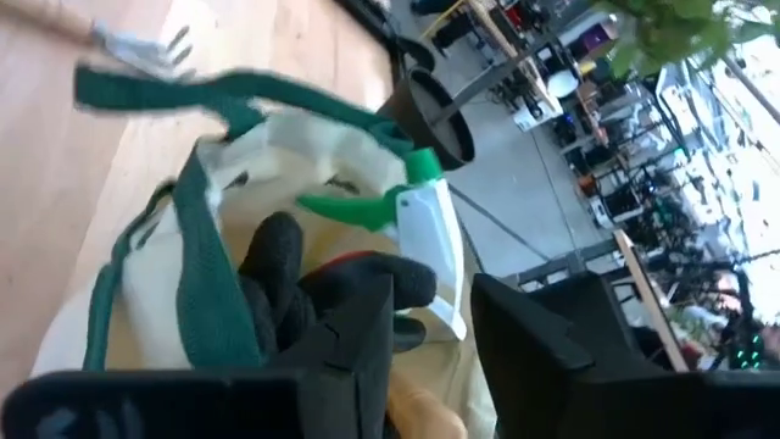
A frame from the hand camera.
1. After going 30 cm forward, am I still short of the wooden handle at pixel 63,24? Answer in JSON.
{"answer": false}
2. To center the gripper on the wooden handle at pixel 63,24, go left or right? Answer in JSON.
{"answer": "left"}
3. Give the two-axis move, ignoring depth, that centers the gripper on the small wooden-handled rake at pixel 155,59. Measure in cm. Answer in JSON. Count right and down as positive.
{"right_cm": -19.0, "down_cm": -6.7}
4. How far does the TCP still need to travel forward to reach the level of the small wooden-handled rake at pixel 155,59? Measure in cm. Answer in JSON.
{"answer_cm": 22.3}
